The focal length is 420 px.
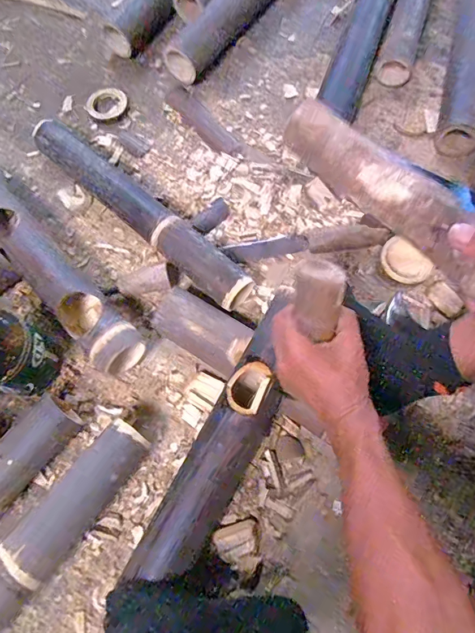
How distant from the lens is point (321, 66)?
848 mm

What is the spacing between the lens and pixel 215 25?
2.764 feet

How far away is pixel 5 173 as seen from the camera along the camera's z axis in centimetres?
75.8

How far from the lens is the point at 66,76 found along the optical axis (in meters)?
0.835

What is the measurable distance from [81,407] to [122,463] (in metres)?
0.101

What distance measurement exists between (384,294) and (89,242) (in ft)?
1.620

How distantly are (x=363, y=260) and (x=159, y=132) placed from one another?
0.451 m

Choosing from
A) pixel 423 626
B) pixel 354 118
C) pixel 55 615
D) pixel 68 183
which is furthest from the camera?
pixel 354 118

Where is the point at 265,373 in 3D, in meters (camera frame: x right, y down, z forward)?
(0.035, 0.073, 0.534)

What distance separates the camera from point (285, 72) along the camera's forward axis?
857mm

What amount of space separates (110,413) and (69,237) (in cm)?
31.2

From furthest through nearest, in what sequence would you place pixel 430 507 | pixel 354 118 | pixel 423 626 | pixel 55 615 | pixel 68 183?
pixel 354 118
pixel 68 183
pixel 55 615
pixel 430 507
pixel 423 626

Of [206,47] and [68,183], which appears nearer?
[68,183]

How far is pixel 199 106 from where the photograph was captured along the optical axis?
81.3 centimetres

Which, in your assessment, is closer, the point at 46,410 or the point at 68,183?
the point at 46,410

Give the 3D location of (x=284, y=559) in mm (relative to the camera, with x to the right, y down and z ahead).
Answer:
(62, 318, 552)

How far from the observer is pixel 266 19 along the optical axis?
0.853 meters

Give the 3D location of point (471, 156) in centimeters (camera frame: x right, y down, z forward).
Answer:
(42.0, -28.6, 75.6)

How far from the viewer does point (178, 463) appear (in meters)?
0.592

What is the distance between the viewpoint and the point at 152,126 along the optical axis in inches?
31.48

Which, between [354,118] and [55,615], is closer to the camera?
[55,615]

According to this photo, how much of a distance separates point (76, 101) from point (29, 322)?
1.575ft

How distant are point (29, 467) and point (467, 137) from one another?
35.08 inches
